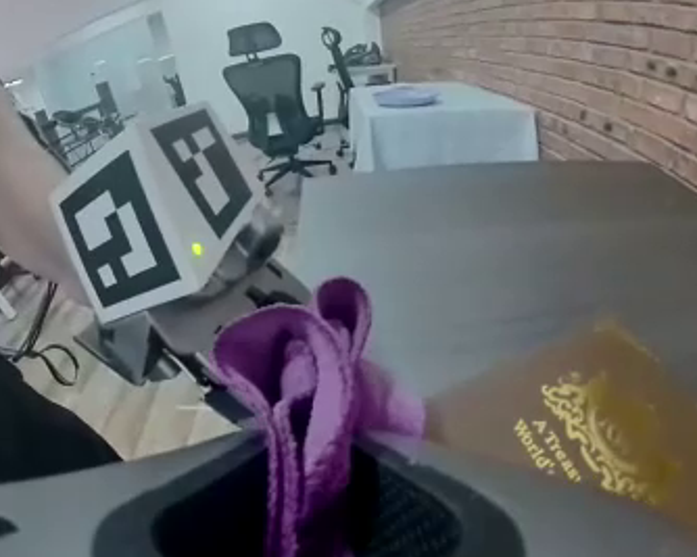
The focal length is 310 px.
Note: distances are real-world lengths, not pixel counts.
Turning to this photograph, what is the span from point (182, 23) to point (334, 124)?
2.295 m

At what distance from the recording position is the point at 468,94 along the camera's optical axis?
1169 mm

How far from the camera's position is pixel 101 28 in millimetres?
2711

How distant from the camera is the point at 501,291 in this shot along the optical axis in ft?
1.004

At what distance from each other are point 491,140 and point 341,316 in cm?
112.6

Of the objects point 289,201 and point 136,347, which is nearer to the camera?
point 136,347

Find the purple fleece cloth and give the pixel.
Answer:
(301, 430)

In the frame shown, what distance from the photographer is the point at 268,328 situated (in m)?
0.110

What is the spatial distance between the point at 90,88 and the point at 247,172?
5.265 m

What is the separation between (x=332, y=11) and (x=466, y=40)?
2.513 meters

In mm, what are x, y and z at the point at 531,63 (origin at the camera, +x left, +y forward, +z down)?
(-662, 919, -749)

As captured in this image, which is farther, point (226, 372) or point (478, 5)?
point (478, 5)

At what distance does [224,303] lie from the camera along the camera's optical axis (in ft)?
0.498

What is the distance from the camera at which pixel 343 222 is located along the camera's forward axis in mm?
432

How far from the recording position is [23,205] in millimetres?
121

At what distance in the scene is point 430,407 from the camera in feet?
0.574

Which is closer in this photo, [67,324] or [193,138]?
[193,138]

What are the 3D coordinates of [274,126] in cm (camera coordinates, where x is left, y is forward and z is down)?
(49.6, 200.4, -105.9)
